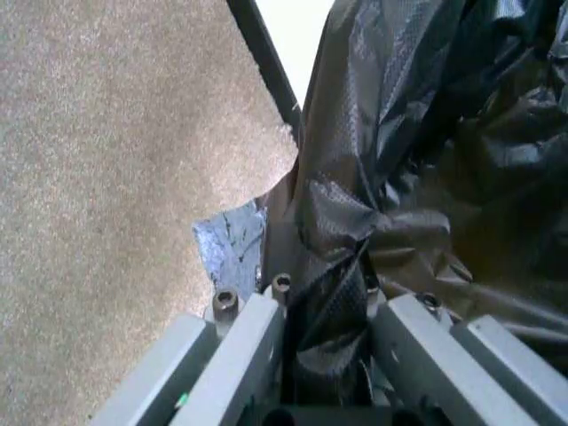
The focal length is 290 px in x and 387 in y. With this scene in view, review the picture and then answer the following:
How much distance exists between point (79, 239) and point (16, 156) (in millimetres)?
91

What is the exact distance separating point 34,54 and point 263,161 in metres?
0.392

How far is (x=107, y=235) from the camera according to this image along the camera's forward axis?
37.9 cm

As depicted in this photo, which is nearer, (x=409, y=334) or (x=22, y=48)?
(x=409, y=334)

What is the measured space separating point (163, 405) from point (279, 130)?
2.005 feet

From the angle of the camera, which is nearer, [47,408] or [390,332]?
[390,332]

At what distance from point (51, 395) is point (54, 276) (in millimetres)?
112

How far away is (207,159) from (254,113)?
137 millimetres

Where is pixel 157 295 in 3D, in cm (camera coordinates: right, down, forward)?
(-19.5, 9.4, 44.8)

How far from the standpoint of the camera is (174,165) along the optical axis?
0.446 meters

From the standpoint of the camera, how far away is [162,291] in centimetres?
45.5

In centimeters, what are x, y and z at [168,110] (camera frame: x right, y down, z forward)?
(-17.1, -11.7, 42.8)

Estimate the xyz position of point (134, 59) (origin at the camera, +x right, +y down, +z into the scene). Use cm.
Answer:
(-19.8, -15.6, 38.1)

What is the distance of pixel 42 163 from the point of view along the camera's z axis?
0.315m

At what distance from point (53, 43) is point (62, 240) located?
0.167 meters

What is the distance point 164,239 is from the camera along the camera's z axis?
1.468 feet

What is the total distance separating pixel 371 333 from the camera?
94 mm

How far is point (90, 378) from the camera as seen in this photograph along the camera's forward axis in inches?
14.97

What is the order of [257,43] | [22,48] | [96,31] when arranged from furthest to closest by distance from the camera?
[257,43], [96,31], [22,48]

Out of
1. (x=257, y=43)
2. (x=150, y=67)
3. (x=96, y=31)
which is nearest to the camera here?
(x=96, y=31)

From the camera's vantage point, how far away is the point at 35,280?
0.322 meters

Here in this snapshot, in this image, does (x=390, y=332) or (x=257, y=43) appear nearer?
(x=390, y=332)

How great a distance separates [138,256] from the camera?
0.416 metres
